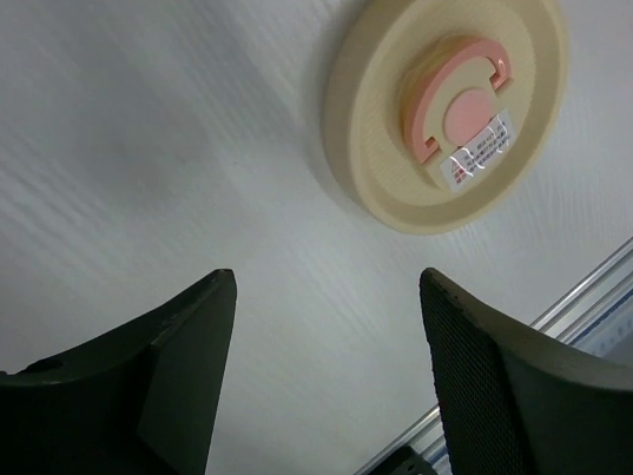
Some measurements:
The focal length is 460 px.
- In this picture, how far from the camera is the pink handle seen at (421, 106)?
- approx. 17.4 centimetres
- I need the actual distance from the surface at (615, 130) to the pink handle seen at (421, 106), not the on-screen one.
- approx. 17.7 centimetres
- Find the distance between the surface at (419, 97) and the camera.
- approx. 17.3 centimetres
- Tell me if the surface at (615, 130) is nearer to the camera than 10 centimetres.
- no
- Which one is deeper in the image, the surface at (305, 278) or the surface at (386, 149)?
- the surface at (305, 278)
